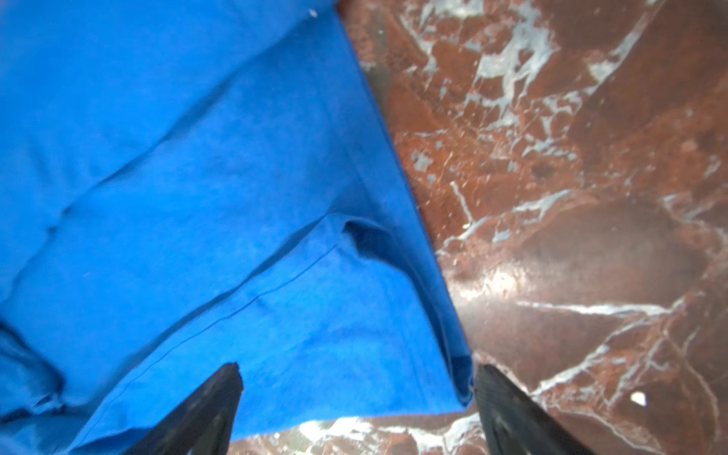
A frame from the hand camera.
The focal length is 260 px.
[request] Check whether the blue cloth near <213, 231> sits less than 17 centimetres away from the jaw tips. Answer yes or no.
[reply] Yes
[request] Check whether the marble near <554, 109> sits less than 6 centimetres away from the jaw tips. Answer yes or no.
[reply] No
[request] Check whether the small white fleck near <638, 397> sits less than 6 centimetres away from the jaw tips. Answer yes or no.
[reply] No
